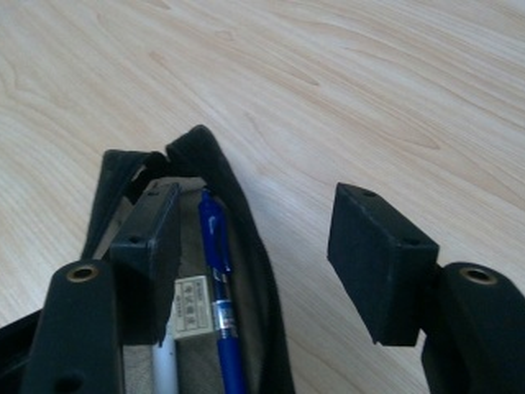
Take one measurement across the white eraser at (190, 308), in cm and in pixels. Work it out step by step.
True size ≈ 3.3 cm
Opposite edges: (186, 277), (194, 336)
Apparent size = √((194 - 186)² + (336 - 277)²) = 60 px
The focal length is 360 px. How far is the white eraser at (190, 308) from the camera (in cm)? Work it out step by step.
Depth = focal length × true size / apparent size = 360 × 3.3 / 60 = 19.8 cm
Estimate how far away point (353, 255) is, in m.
0.090
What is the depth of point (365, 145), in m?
0.250
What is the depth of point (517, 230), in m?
0.209
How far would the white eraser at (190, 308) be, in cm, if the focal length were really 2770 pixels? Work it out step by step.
Depth = focal length × true size / apparent size = 2770 × 3.3 / 60 = 152.3 cm
